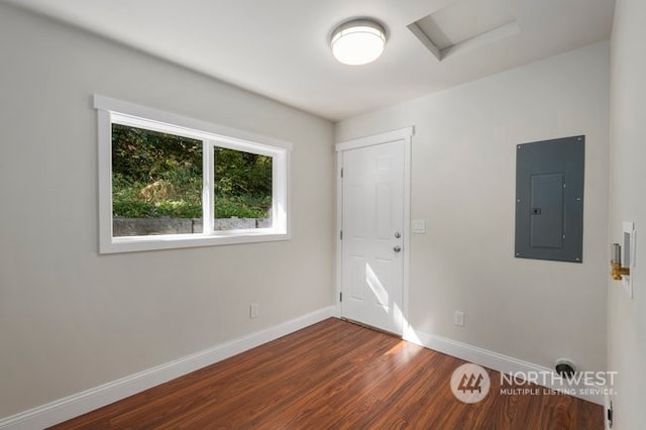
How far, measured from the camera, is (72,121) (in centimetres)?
179

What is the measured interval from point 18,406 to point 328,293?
2.63 m

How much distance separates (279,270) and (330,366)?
1.06 m

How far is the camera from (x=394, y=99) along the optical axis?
285cm

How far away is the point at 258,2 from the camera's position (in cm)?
157

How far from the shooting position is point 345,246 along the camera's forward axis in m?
3.46

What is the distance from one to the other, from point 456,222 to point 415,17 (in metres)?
1.63

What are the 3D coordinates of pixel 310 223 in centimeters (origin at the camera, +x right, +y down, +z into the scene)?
(-15, 10, 332)

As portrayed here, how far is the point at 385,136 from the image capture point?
9.97 feet

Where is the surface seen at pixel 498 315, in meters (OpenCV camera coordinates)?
(1.41, 0.81, 2.31)

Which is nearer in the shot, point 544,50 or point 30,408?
point 30,408

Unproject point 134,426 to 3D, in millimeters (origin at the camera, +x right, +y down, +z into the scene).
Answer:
(-1129, 1268, 1729)

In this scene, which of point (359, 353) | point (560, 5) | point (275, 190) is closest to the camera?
point (560, 5)

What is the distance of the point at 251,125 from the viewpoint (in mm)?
2734

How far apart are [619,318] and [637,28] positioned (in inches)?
43.3

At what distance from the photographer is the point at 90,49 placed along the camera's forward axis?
1.85m

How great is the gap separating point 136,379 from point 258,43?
247 centimetres

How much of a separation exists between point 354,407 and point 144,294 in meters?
1.66

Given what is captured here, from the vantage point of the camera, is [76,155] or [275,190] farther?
[275,190]

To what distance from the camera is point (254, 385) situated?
2.15 m

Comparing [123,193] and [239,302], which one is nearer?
[123,193]

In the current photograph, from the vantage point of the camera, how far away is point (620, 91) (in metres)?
1.31

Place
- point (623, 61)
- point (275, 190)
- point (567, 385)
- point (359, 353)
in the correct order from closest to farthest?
point (623, 61) < point (567, 385) < point (359, 353) < point (275, 190)
